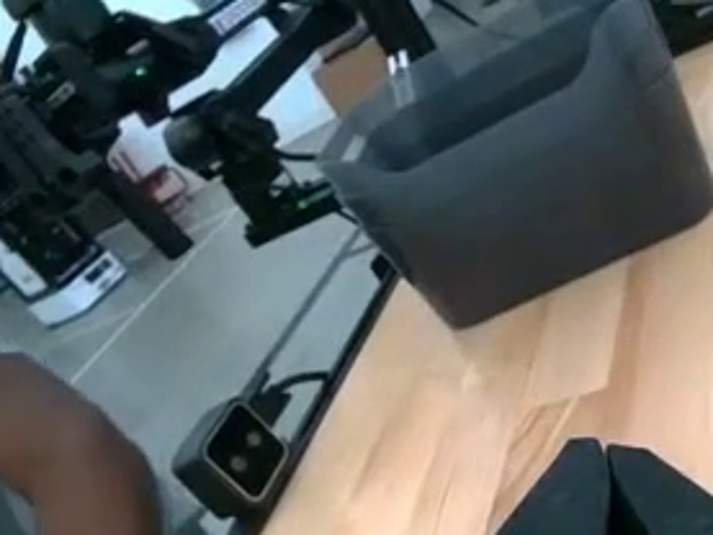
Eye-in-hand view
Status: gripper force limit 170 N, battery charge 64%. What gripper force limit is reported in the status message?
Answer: The reported gripper force limit is 170 N.
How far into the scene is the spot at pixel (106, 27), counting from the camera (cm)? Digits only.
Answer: 82.0
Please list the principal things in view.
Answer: Dark grey bin, wooden tabletop, robotic arm, camera-like device, gripper tips, bare skin of a person
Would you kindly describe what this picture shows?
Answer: The picture shows a tilted view of a dark grey bin on a wooden tabletop, with black robotic equipment, a boxy two-lensed device and part of a person beside it.
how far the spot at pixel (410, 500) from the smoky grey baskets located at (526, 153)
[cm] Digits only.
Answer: 18.3
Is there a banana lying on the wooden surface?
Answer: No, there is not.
